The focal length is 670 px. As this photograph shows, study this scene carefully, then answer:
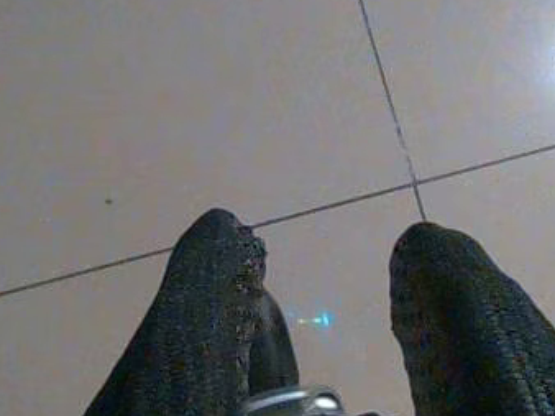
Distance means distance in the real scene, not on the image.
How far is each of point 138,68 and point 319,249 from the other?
0.234 metres

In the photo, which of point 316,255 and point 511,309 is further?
point 316,255

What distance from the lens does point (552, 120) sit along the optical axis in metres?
0.622

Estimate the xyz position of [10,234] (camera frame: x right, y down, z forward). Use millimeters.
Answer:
(-240, 24, 588)

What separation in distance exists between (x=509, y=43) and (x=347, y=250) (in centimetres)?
25.0

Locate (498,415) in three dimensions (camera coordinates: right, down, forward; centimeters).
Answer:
(2.1, 2.0, 6.4)

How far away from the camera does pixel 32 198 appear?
0.591m

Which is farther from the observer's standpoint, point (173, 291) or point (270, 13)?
point (270, 13)

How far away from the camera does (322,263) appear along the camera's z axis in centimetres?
59.9

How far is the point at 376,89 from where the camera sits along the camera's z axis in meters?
0.615

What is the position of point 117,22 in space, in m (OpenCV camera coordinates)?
(-0.148, -0.171, 0.606)

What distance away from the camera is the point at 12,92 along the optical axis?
59.7cm

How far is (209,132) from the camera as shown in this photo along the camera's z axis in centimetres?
60.4

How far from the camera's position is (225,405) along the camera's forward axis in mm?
68

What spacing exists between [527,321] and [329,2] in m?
0.584

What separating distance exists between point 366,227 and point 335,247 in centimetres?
3.4

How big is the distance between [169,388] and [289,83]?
563 mm

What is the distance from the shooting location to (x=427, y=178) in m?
0.612

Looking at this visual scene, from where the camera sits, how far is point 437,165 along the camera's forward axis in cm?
61.4

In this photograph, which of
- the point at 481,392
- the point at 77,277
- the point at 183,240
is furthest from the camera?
the point at 77,277

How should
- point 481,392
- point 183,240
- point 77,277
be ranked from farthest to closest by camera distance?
point 77,277 → point 183,240 → point 481,392

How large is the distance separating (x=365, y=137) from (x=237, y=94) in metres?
0.124

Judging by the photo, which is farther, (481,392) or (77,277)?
(77,277)
